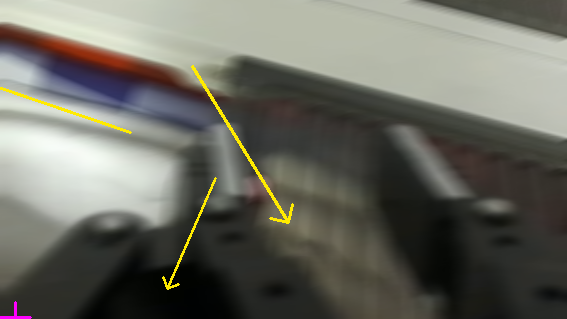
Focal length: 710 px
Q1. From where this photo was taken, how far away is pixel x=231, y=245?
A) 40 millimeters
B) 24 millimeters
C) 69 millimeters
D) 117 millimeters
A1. D)

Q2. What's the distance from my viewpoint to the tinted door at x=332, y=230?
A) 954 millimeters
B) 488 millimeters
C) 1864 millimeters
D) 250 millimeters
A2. D)

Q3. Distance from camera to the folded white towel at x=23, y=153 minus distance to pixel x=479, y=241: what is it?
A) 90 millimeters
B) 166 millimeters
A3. B)

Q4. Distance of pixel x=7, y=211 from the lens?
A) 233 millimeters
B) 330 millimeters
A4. B)

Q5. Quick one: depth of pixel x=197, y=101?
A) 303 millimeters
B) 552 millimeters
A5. A)

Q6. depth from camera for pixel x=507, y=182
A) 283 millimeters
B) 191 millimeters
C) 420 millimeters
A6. A)

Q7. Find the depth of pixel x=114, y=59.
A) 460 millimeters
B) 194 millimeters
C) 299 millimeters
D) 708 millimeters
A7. C)

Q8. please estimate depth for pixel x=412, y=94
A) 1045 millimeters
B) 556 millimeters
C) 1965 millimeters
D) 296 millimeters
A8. D)

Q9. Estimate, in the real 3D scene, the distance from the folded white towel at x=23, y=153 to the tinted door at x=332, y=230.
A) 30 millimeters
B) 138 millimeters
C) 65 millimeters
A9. B)

